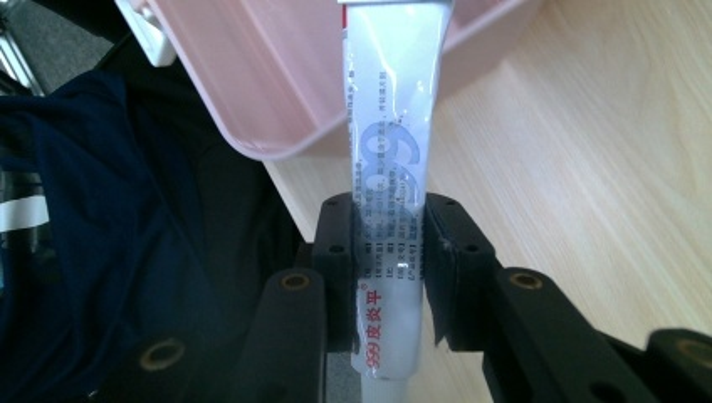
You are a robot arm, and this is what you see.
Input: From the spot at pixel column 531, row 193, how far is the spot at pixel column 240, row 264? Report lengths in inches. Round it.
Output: Close to 10 inches.
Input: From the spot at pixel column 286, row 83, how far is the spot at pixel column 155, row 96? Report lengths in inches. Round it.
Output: Close to 8 inches.
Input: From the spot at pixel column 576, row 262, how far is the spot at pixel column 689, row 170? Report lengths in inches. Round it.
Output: Close to 3 inches.
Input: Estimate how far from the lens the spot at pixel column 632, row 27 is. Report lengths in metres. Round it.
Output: Depth: 0.22 metres.
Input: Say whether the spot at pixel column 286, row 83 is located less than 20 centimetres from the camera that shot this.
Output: Nope.
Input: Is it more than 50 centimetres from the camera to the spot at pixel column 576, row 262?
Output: Nope.
